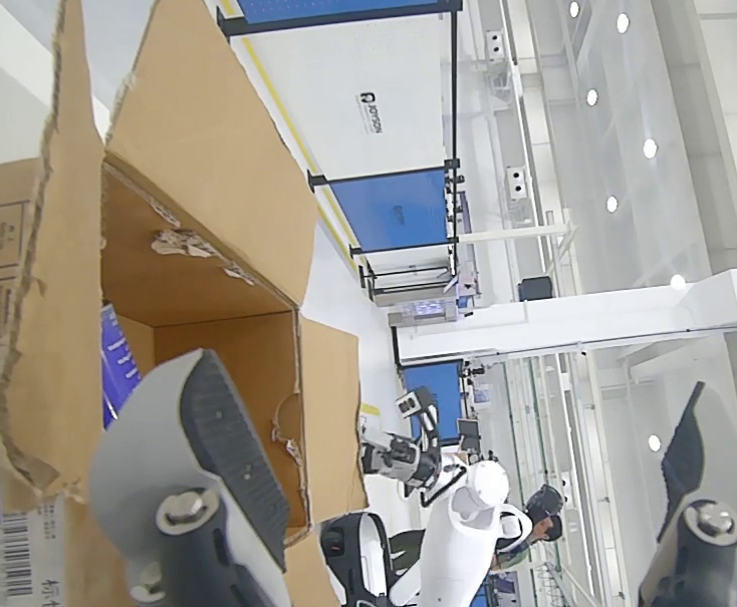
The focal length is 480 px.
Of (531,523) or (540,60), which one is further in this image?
(540,60)

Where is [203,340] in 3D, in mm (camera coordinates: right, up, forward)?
(-175, -41, 553)

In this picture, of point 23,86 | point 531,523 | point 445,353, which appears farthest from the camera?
point 445,353

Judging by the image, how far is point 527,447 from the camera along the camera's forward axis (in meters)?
6.649

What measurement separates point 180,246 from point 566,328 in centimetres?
556.9

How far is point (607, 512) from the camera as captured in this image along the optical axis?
19.922 ft

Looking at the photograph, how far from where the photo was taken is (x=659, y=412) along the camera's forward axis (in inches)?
223.64

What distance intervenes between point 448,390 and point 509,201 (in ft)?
8.877

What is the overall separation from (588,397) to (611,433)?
62.5cm

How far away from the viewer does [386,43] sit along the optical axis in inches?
102.29

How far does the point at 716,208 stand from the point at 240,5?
4929 mm

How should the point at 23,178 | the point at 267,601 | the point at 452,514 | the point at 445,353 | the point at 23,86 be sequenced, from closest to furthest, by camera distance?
the point at 267,601
the point at 23,178
the point at 23,86
the point at 452,514
the point at 445,353

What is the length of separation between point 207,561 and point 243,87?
382 mm

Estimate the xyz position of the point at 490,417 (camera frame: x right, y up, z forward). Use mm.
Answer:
(1782, -1677, 6788)

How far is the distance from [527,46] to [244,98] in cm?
772.4

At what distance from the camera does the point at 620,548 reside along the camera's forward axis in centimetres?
571.9

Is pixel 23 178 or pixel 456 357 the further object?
pixel 456 357

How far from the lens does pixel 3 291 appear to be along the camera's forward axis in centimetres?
25.9

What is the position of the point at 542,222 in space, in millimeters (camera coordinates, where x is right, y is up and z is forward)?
(2443, 1165, 6646)

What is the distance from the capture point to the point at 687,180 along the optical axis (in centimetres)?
504.2

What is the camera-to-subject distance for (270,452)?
1.670 feet

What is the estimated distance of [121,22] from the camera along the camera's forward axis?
1785 millimetres

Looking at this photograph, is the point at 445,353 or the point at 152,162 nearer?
the point at 152,162
